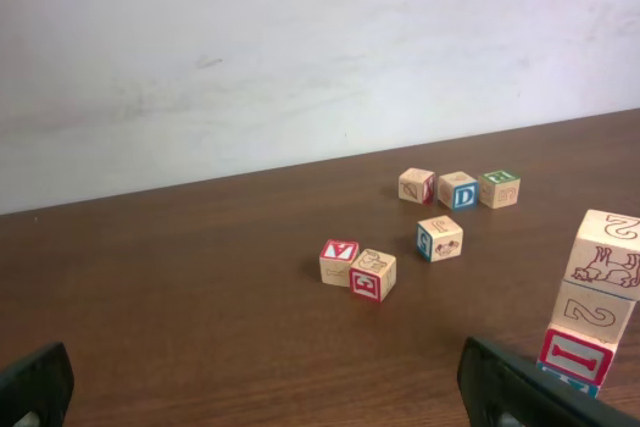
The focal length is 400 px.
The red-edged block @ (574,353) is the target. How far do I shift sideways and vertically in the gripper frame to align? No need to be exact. Move 17 cm to the right and 9 cm down.
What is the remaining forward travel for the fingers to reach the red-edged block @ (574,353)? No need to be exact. I'd say 9 cm.
